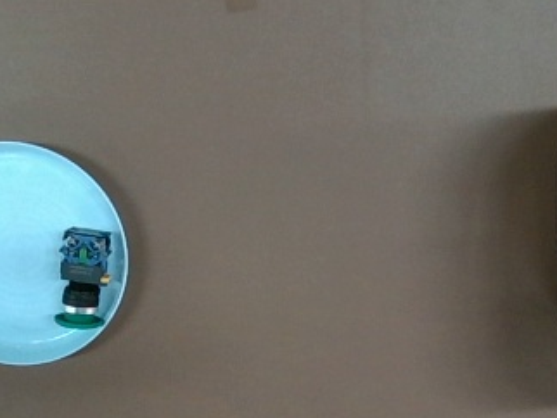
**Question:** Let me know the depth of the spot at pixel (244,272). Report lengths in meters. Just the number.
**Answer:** 0.554

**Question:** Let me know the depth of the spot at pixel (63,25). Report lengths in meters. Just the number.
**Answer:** 0.524

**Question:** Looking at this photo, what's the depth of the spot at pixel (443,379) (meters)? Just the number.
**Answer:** 0.572

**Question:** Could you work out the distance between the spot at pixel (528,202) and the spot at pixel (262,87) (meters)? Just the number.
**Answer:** 0.235

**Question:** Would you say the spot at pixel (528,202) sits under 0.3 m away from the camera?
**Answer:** no

